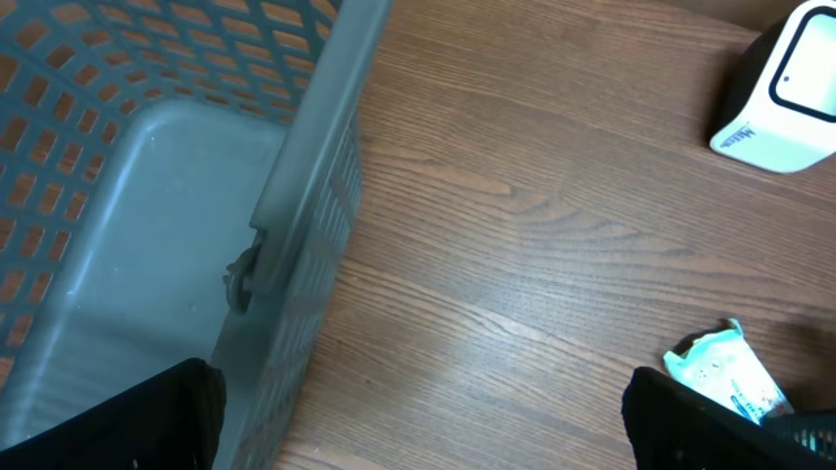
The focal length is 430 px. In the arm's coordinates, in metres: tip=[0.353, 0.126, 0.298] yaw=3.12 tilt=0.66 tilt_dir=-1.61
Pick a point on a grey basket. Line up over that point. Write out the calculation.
Grey basket: pixel (173, 174)
Spot straight below the gripper: (414, 338)
Offset right in the image ≈ -0.227 m
Offset up in the image ≈ 0.149 m
Image right, in the arm's axes = (cos(yaw), sin(yaw)) = (cos(3.12), sin(3.12)) = (-1.000, 0.022)
Image up, in the arm's axes = (-sin(yaw), cos(yaw)) = (-0.022, -1.000)
Move = offset right * image right + offset up * image up = -0.227 * (-1.000, 0.022) + 0.149 * (-0.022, -1.000) = (0.224, -0.154) m
Target = tip + move = (0.353, 0.126) + (0.224, -0.154) = (0.577, -0.028) m
Length of the move = sqrt(0.224^2 + (-0.154)^2) = 0.272 m
Lined up already (within 0.02 m)? 0.272 >= 0.02, so no
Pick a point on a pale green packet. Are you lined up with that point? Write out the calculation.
Pale green packet: pixel (719, 367)
Spot straight below the gripper: (414, 338)
Offset right in the image ≈ 0.273 m
Offset up in the image ≈ -0.024 m
Image right, in the arm's axes = (cos(yaw), sin(yaw)) = (cos(3.12), sin(3.12)) = (-1.000, 0.022)
Image up, in the arm's axes = (-sin(yaw), cos(yaw)) = (-0.022, -1.000)
Move = offset right * image right + offset up * image up = 0.273 * (-1.000, 0.022) + (-0.024) * (-0.022, -1.000) = (-0.272, 0.030) m
Target = tip + move = (0.353, 0.126) + (-0.272, 0.030) = (0.081, 0.156) m
Length of the move = sqrt((-0.272)^2 + 0.030^2) = 0.274 m
Lined up (within 0.02 m)? 0.274 >= 0.02, so no
